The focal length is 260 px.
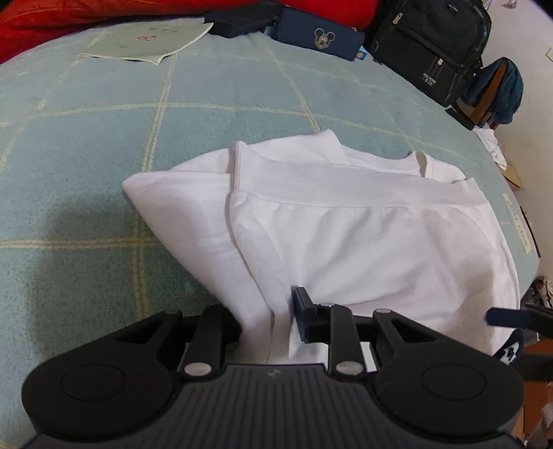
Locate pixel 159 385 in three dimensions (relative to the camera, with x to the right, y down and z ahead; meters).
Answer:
(-0.028, 0.037, 0.051)

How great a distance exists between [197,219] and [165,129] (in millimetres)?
114

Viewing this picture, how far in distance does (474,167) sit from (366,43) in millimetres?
496

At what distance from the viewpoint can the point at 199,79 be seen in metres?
0.256

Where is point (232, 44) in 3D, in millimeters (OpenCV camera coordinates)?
(-68, -316, 343)

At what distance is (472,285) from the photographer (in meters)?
0.201

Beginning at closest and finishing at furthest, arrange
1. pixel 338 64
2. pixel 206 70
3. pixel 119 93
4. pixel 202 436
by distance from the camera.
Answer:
1. pixel 202 436
2. pixel 119 93
3. pixel 206 70
4. pixel 338 64

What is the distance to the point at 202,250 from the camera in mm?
133

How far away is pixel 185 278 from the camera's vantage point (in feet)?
0.471

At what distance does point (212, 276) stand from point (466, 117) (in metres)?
0.939

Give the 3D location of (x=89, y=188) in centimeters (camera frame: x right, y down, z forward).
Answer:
(-13.2, -3.3, 15.0)

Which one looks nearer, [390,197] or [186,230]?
[186,230]

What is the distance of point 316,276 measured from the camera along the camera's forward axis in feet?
0.525

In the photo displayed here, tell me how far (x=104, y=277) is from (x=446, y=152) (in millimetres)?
500

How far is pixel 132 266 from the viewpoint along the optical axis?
0.136m

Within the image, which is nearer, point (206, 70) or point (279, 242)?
point (279, 242)

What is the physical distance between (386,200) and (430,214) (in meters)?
0.061

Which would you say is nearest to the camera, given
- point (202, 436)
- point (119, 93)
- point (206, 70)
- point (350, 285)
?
point (202, 436)

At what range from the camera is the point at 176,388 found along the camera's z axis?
0.175 feet

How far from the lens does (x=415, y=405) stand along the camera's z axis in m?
0.043

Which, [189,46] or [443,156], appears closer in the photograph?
[189,46]

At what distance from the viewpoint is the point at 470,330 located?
0.577ft

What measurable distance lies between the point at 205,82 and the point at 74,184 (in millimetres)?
188
